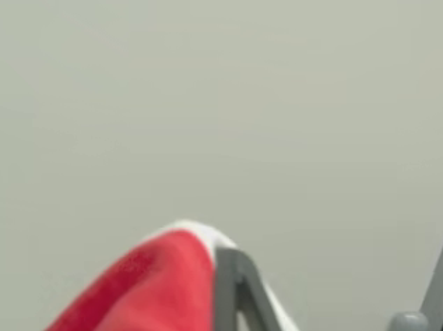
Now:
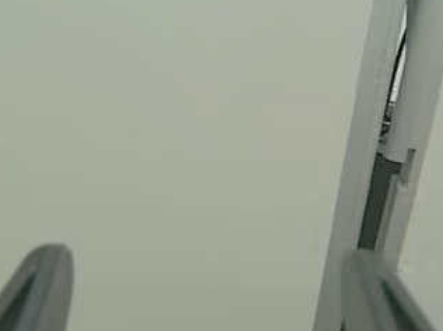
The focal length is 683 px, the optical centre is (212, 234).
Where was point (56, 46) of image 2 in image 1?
out of view
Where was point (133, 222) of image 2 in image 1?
[269, 130]
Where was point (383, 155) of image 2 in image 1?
out of view
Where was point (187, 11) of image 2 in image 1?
out of view
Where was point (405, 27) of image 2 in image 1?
out of view
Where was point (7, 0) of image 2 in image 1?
out of view
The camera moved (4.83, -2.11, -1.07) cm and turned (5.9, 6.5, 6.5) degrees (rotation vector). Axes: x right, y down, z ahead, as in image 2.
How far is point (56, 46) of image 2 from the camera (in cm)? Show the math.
In image 1: out of view, so can't triangulate
Depth by eye ≈ 58.8 cm
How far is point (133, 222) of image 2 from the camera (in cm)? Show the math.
In image 1: (269, 130)
Lens distortion: small
With the camera's turn undone = (269, 130) rotated by (-5.9, -6.5, -6.5) degrees = (183, 200)
Disparity in x = 183 - 133 = 50 px
Pixels from centre = 183 - 212 = -29 px
Depth = (focal length * move right - pixels from centre * move ahead) / disparity = (683 * 4.83 - (-29) * (-1.07)) / 50 = (3298.89 - 31.03) / 50 = 3267.86 / 50 = 65.4 cm
